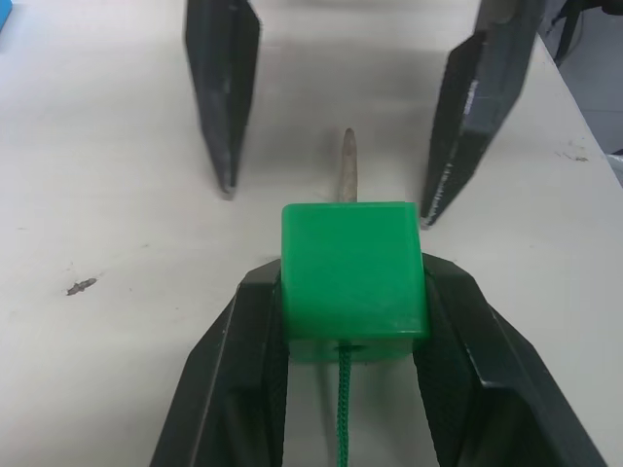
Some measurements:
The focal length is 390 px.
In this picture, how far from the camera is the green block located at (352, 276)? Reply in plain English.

Around 74 millimetres.

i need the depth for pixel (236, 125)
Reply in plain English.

104 millimetres or so.

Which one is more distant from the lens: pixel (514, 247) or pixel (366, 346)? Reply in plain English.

Looks like pixel (514, 247).

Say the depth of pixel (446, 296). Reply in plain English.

71 millimetres.

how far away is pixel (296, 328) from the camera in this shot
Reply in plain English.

Its depth is about 72 millimetres.

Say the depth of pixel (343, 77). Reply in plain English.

Roughly 141 millimetres from the viewpoint.

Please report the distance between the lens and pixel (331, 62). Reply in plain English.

145 millimetres from the camera.

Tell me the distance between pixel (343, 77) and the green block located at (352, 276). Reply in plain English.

approx 94 millimetres

